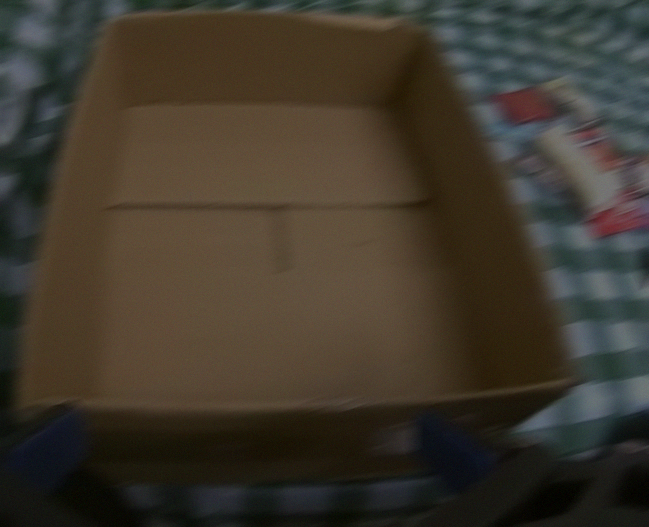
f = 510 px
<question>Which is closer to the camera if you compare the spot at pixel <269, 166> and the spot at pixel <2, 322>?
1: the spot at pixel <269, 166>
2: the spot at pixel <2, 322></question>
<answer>2</answer>
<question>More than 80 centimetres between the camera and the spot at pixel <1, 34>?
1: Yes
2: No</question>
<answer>2</answer>
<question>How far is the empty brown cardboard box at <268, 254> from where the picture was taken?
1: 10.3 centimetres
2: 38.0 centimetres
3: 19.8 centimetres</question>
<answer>2</answer>
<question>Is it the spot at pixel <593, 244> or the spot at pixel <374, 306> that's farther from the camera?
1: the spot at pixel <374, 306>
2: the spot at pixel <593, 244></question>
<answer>2</answer>
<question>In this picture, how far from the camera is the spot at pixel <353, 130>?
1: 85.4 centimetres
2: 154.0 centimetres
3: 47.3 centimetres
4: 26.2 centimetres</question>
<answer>3</answer>
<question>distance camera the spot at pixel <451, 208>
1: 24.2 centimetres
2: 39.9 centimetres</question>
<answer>2</answer>
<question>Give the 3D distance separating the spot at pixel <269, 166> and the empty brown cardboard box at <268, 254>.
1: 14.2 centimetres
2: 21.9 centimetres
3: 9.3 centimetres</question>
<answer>3</answer>
